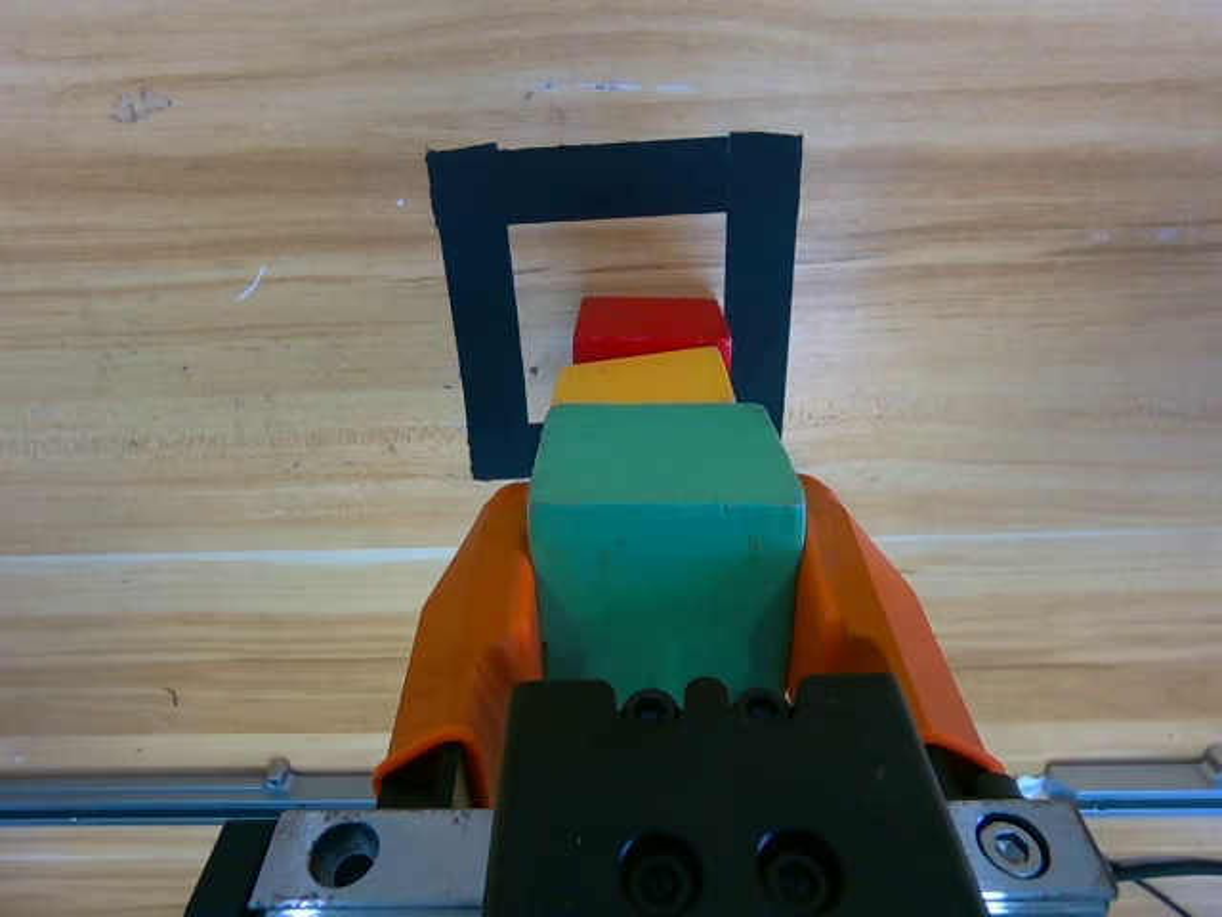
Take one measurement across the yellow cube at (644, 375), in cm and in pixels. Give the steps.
Real span ≈ 3.7 cm
Opposite edges: (559, 378), (727, 374)
Span in the image = √((727 - 559)² + (378 - 374)²) = 168 px
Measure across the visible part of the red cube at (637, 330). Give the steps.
Real span ≈ 4.0 cm
Opposite edges: (576, 327), (730, 336)
Span in the image = √((730 - 576)² + (336 - 327)²) = 154 px
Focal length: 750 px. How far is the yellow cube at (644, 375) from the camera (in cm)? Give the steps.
Depth = focal length · real span / span in the image = 750 · 3.7 / 168 = 16.5 cm
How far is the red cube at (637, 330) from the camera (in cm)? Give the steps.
Depth = focal length · real span / span in the image = 750 · 4.0 / 154 = 19.5 cm
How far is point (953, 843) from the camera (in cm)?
6.4
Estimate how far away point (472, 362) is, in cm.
23.4
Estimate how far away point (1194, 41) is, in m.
0.189
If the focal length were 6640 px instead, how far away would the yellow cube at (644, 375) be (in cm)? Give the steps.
Depth = focal length · real span / span in the image = 6640 · 3.7 / 168 = 146.2 cm
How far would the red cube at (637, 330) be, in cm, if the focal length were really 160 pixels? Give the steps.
Depth = focal length · real span / span in the image = 160 · 4.0 / 154 = 4.2 cm
